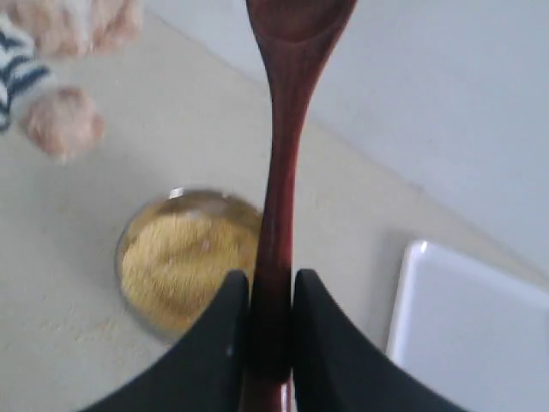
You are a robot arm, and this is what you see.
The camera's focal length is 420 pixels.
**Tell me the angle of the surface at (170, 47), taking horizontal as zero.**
About 0 degrees.

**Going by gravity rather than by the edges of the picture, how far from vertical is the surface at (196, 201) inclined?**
About 15 degrees.

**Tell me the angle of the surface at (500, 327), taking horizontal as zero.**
About 1 degree.

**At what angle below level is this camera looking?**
About 48 degrees.

